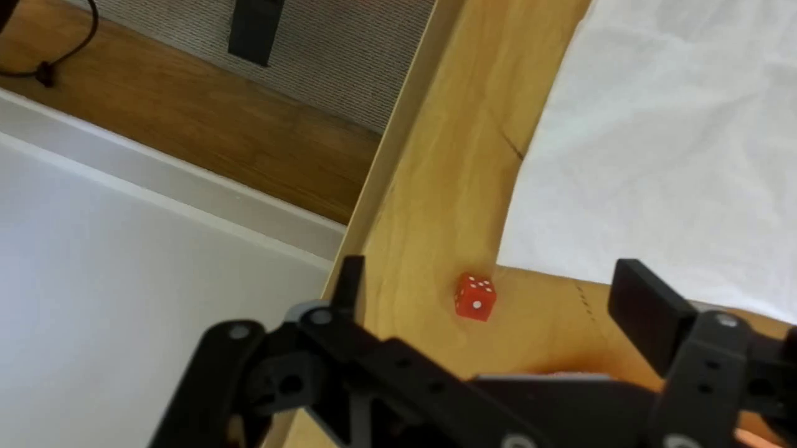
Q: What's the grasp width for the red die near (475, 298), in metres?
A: 0.019 metres
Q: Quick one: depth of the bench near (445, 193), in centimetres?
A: 20.6 centimetres
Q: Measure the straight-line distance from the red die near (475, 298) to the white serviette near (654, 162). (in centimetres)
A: 9.7 centimetres
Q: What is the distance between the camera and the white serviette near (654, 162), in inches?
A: 7.7 inches
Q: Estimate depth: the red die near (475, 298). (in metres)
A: 0.210 metres
